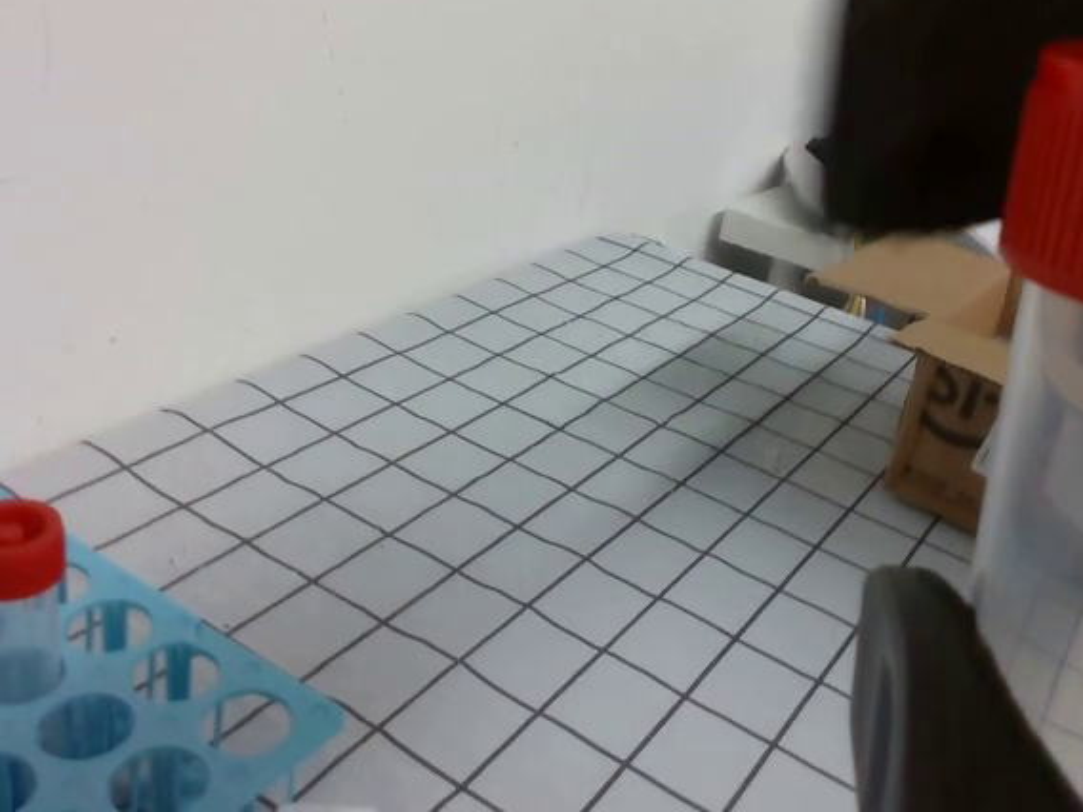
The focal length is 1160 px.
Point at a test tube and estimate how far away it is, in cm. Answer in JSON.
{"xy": [31, 527], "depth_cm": 34.2}
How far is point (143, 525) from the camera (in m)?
0.516
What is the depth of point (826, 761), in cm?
44.7
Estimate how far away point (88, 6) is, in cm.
48.3
